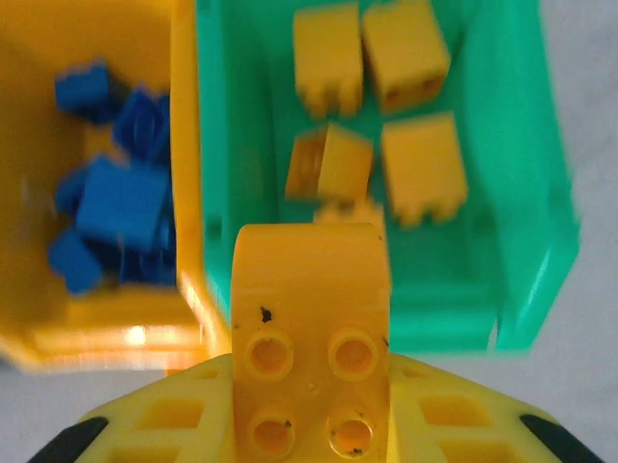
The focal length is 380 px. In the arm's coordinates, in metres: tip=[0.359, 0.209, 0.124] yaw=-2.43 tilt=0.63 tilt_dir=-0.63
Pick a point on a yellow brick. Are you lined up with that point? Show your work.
Yellow brick: pixel (311, 318)
Where the gripper would land if lowered straight down: (310, 375)
Error right in the image ~ 0.004 m
Error up in the image ~ 0.016 m
Image right, in the arm's axes = (cos(yaw), sin(yaw)) = (cos(-2.43), sin(-2.43)) = (-0.757, -0.653)
Image up, in the arm's axes = (-sin(yaw), cos(yaw)) = (0.653, -0.757)
Move = error right * image right + error up * image up = 0.004 * (-0.757, -0.653) + 0.016 * (0.653, -0.757) = (0.007, -0.015) m
Goal = tip + move = (0.359, 0.209) + (0.007, -0.015) = (0.366, 0.194) m
Distance to move = sqrt(0.007**2 + (-0.015)**2) = 0.017 m
Lined up (within 0.02 m)? 0.017 < 0.02, so yes
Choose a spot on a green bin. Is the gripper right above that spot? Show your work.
Green bin: pixel (541, 193)
Where the gripper would land if lowered straight down: (310, 375)
Error right in the image ~ 0.069 m
Error up in the image ~ 0.050 m
Image right, in the arm's axes = (cos(yaw), sin(yaw)) = (cos(-2.43), sin(-2.43)) = (-0.757, -0.653)
Image up, in the arm's axes = (-sin(yaw), cos(yaw)) = (0.653, -0.757)
Move = error right * image right + error up * image up = 0.069 * (-0.757, -0.653) + 0.050 * (0.653, -0.757) = (-0.020, -0.083) m
Goal = tip + move = (0.359, 0.209) + (-0.020, -0.083) = (0.339, 0.126) m
Distance to move = sqrt((-0.020)**2 + (-0.083)**2) = 0.085 m
Lined up (within 0.02 m)? 0.085 >= 0.02, so no
